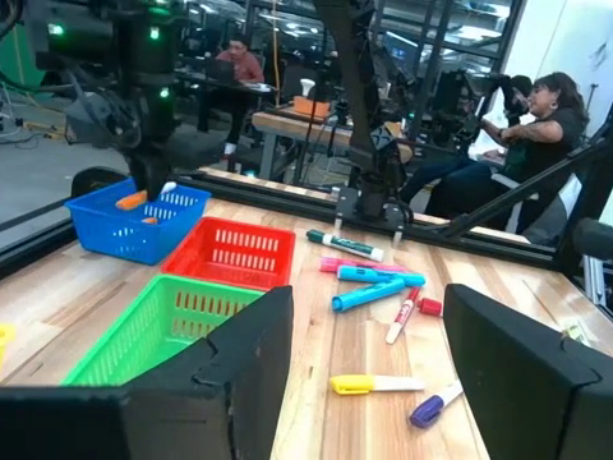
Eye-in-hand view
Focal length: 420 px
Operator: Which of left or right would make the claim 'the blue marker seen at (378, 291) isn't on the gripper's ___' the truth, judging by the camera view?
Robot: left
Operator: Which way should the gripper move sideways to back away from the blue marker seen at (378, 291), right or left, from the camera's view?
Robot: left
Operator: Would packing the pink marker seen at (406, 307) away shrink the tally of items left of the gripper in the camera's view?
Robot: no
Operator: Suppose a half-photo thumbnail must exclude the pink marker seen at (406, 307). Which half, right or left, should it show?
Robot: left
